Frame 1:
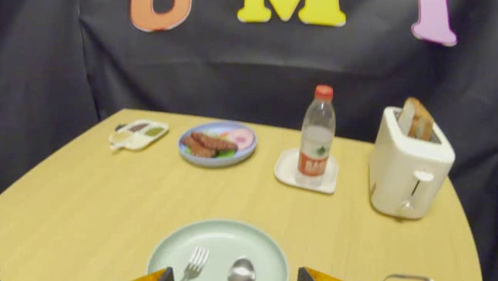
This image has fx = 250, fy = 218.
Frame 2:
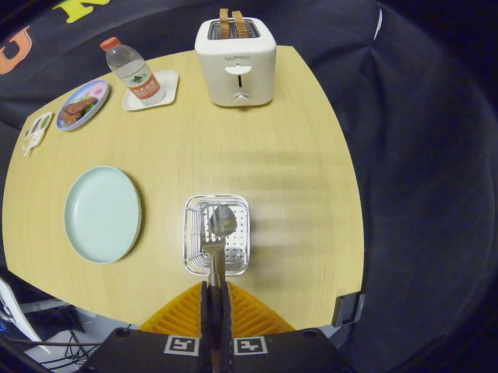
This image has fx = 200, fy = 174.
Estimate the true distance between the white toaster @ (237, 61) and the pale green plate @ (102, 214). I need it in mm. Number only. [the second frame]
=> 393
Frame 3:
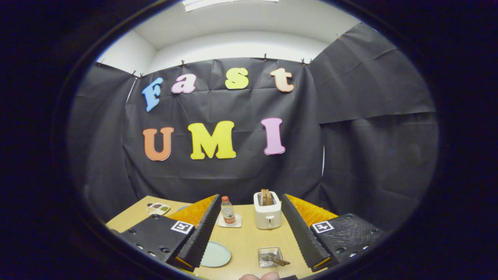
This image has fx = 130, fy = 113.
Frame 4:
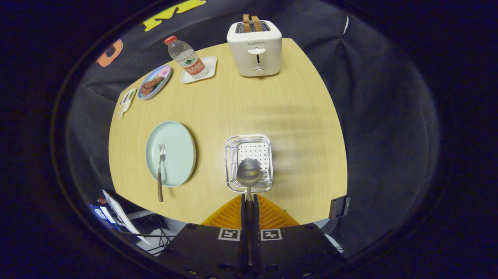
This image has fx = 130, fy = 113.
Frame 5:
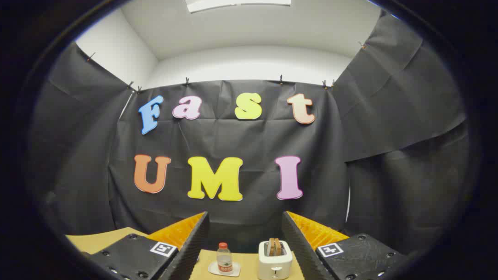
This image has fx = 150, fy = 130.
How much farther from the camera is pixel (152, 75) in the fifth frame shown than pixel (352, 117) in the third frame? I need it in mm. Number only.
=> 996
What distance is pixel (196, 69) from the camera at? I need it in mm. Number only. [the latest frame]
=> 1403
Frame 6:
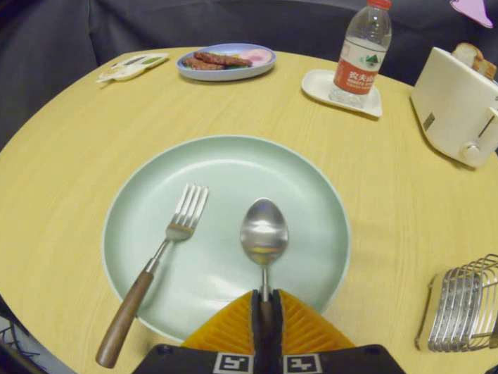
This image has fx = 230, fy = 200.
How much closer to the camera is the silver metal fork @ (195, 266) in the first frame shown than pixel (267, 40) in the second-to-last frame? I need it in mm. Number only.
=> 1160
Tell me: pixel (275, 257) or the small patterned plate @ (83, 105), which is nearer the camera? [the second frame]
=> pixel (275, 257)
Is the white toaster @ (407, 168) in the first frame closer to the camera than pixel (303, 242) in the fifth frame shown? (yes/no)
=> No
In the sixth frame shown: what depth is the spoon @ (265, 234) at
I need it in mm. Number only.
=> 174
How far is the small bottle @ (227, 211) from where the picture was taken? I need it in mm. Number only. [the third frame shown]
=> 486
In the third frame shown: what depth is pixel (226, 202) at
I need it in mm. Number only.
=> 495
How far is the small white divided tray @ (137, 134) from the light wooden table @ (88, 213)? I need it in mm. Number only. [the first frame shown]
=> 344
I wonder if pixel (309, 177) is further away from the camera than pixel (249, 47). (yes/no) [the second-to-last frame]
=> No
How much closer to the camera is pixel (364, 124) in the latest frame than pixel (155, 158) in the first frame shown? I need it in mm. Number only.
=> 310
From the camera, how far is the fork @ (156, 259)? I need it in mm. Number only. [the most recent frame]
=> 158
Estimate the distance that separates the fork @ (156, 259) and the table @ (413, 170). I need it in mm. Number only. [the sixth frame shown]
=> 309
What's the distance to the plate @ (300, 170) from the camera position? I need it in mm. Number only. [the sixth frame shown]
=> 206
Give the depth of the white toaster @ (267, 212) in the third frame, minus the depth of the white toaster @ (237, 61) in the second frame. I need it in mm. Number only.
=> 213
